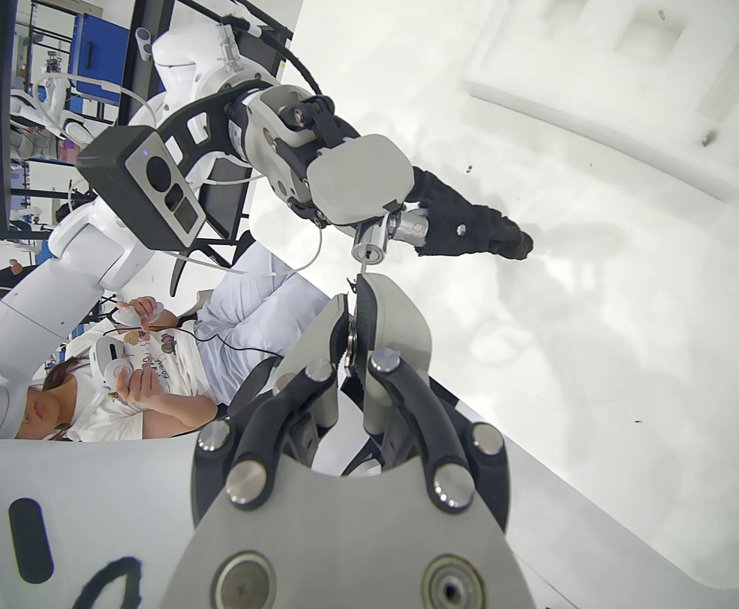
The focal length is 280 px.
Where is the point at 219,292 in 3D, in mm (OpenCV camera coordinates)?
(-448, 3, 870)

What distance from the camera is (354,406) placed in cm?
53.4

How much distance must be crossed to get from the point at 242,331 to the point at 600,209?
820mm

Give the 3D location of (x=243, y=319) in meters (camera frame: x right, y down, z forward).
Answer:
(-0.363, 0.088, 0.847)

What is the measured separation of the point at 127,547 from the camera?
19.8cm

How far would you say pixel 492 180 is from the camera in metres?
0.354

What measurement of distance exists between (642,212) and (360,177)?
32.2 cm

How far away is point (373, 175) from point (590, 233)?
29.5cm

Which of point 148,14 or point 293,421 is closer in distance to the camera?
point 293,421

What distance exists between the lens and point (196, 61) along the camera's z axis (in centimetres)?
21.8

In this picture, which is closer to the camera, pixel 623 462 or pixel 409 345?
pixel 409 345

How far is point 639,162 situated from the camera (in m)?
0.262

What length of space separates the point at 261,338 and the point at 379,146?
703 mm

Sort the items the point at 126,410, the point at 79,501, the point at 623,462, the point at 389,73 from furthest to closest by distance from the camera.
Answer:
the point at 126,410 > the point at 389,73 > the point at 623,462 > the point at 79,501

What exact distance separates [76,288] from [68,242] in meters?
0.058

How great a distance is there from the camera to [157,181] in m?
0.145

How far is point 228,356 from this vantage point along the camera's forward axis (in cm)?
79.1

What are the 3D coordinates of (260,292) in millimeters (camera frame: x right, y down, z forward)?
(-296, 2, 808)

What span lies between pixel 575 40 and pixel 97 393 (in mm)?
1081

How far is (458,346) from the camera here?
402mm

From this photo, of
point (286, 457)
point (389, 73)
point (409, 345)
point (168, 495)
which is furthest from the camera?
point (389, 73)

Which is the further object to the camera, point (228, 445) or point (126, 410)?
point (126, 410)

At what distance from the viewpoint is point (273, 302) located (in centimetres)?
75.8
